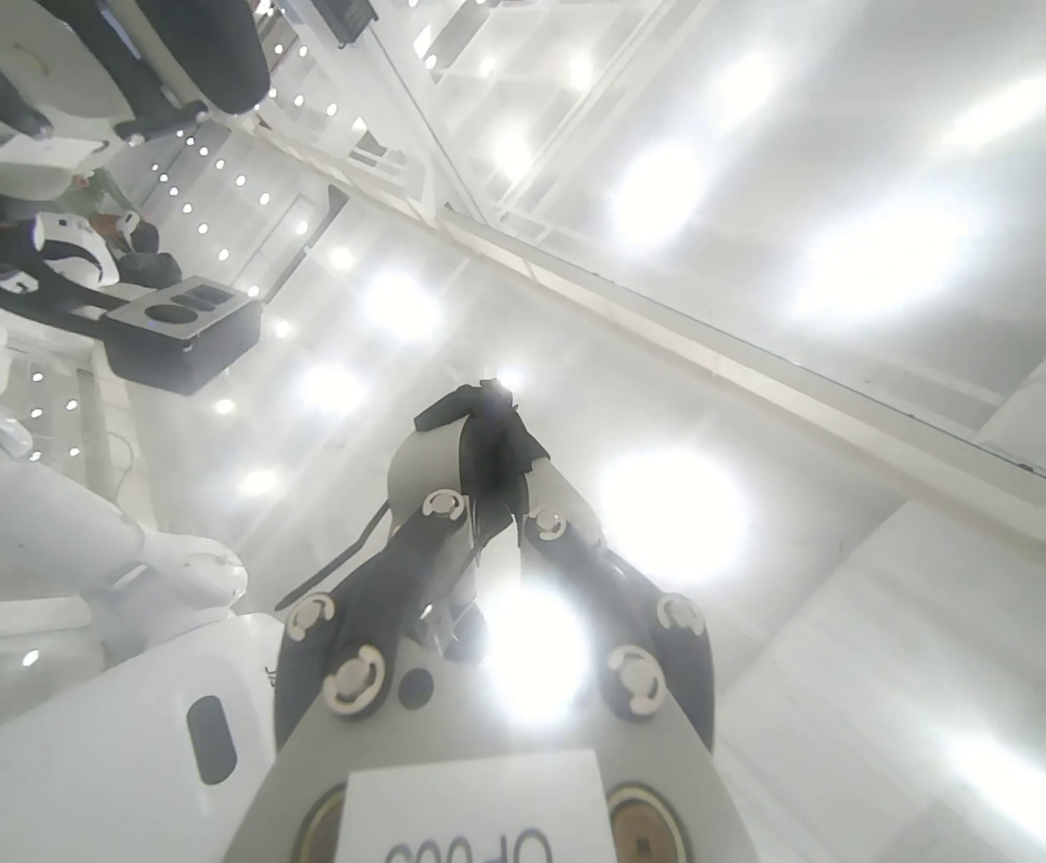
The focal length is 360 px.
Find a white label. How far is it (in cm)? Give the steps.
Position in the image: (513, 807)
Endpoints: (345, 806), (605, 806)
Size in the image = 605 − 345 = 260 px
True size ≈ 3.5 cm
Distance from the camera = focal length × true size ÷ size in the image = 360 × 3.5 ÷ 260 = 4.8 cm
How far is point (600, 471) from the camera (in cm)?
534.6
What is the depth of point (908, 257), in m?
3.117
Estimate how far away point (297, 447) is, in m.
5.334
